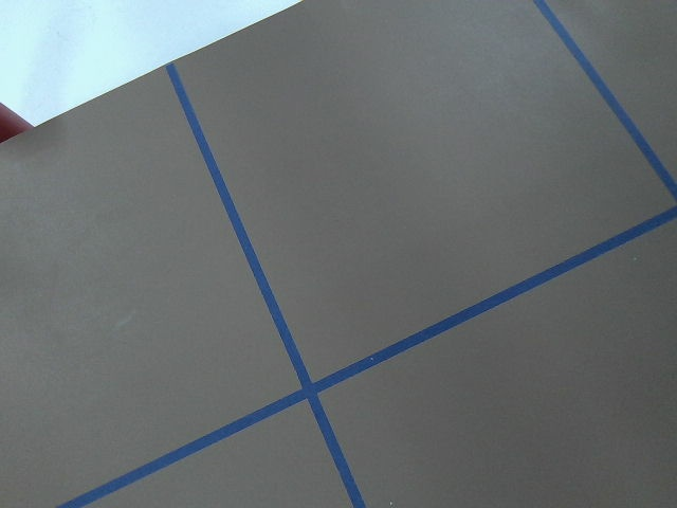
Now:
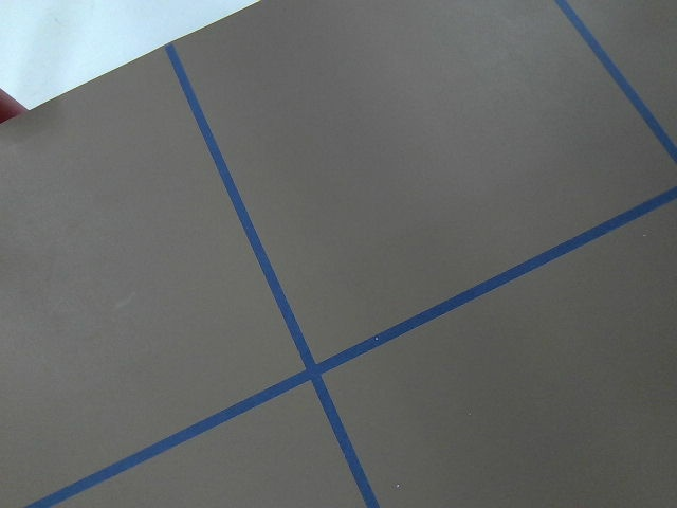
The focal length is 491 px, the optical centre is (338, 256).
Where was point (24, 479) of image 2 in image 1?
[27, 494]
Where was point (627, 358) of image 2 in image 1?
[617, 379]
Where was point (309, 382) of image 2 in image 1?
[305, 401]
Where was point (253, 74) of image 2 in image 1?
[252, 94]
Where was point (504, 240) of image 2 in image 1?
[497, 262]
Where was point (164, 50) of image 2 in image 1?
[165, 69]
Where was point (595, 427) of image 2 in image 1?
[584, 447]
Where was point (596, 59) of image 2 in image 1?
[589, 83]
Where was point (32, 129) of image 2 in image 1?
[34, 147]
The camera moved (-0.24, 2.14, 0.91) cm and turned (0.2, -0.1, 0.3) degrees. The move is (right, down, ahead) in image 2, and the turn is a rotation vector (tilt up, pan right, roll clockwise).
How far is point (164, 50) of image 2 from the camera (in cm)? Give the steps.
Same point in image 1: (165, 69)
Lens distortion: small
With the camera's turn undone = (165, 69) rotated by (-0.2, 0.1, -0.3) degrees = (165, 72)
Shift in y = 72 - 50 = 22 px
Pixels from centre = 72 - 256 = -184 px
Depth = (focal length × move down - pixels from centre × move ahead) / shift = (491 × 2.14 - (-184) × 0.91) / 22 = (1050.74 - (-167.44)) / 22 = 1218.18 / 22 = 55.4 cm
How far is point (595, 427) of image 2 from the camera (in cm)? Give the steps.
Same point in image 1: (584, 447)
Lens distortion: small
With the camera's turn undone = (584, 447) rotated by (-0.2, 0.1, -0.3) degrees = (586, 448)
Shift in y = 448 - 427 = 21 px
Pixels from centre = 448 - 256 = 192 px
Depth = (focal length × move down - pixels from centre × move ahead) / shift = (491 × 2.14 - 192 × 0.91) / 21 = (1050.74 - 174.72) / 21 = 876.02 / 21 = 41.7 cm
